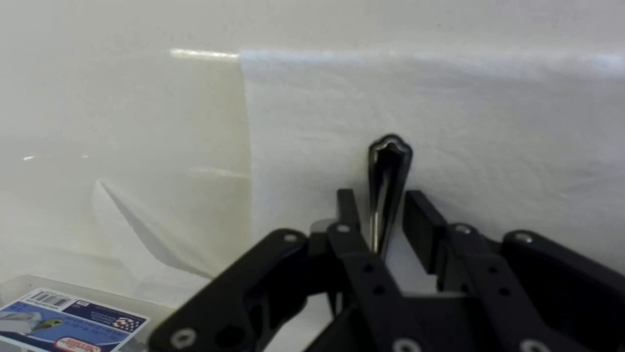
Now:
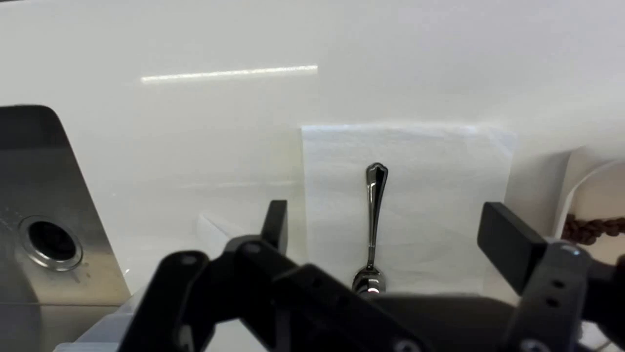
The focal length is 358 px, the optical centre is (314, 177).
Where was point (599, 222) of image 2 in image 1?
out of view
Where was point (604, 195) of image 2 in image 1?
out of view
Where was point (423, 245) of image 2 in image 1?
hidden
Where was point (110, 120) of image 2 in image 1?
out of view
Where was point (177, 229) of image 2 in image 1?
[62, 199]
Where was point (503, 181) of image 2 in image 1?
out of view
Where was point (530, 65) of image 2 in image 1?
out of view
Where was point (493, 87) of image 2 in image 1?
out of view
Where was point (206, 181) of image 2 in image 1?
[108, 120]
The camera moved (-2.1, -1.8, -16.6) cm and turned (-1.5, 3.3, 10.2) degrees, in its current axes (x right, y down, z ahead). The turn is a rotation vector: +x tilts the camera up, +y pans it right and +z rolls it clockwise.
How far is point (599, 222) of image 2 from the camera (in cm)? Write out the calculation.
In image 1: out of view, so can't triangulate
Depth ≈ 31.6 cm
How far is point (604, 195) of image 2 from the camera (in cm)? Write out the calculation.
In image 1: out of view, so can't triangulate
Depth ≈ 29.6 cm
